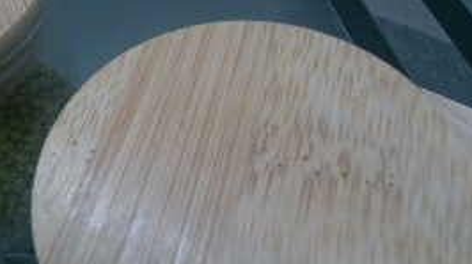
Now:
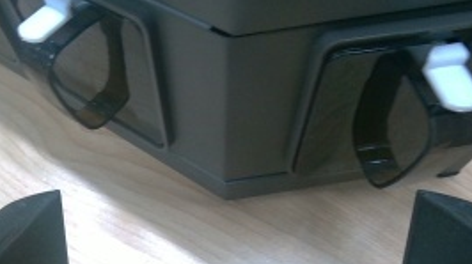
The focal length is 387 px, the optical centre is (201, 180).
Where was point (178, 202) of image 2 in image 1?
out of view
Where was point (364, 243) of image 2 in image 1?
out of view
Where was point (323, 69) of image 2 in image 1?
out of view
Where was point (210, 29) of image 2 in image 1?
out of view
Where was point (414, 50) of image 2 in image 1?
out of view
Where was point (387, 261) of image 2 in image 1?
out of view
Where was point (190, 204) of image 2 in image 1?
out of view
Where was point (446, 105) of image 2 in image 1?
out of view
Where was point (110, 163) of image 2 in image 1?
out of view
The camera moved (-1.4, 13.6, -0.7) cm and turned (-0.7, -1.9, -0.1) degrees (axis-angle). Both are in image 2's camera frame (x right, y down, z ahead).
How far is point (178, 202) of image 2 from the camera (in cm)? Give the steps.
Same point in image 1: out of view, so can't triangulate
Depth ~ 20.5 cm
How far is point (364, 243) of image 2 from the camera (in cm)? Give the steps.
Same point in image 1: out of view, so can't triangulate
Depth ~ 19.2 cm
